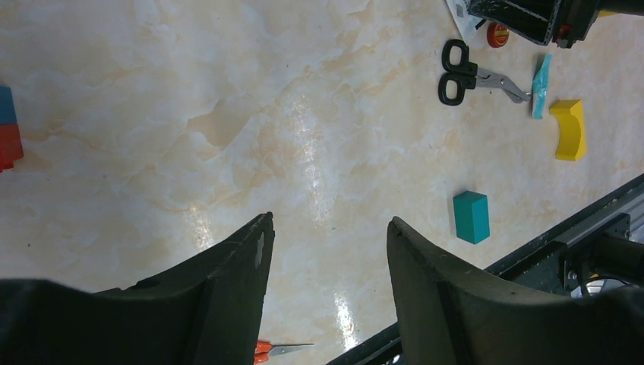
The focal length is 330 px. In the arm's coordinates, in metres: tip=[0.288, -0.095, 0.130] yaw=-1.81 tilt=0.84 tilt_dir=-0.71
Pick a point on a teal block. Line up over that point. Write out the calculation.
Teal block: at (470, 201)
Where the gripper would land: (257, 187)
Error right in the image ≈ 0.221 m
Error up in the image ≈ -0.027 m
Image right, in the arm's axes = (cos(yaw), sin(yaw)) = (cos(-1.81), sin(-1.81)) = (-0.237, -0.972)
Image up, in the arm's axes = (-sin(yaw), cos(yaw)) = (0.972, -0.237)
Move = error right × image right + error up × image up = 0.221 × (-0.237, -0.972) + (-0.027) × (0.972, -0.237) = (-0.079, -0.208) m
Target = tip + move = (0.288, -0.095) + (-0.079, -0.208) = (0.209, -0.303) m
Length of the move = √((-0.079)² + (-0.208)²) = 0.222 m
Lined up before moving (within 0.02 m)? 0.222 ≥ 0.02, so no
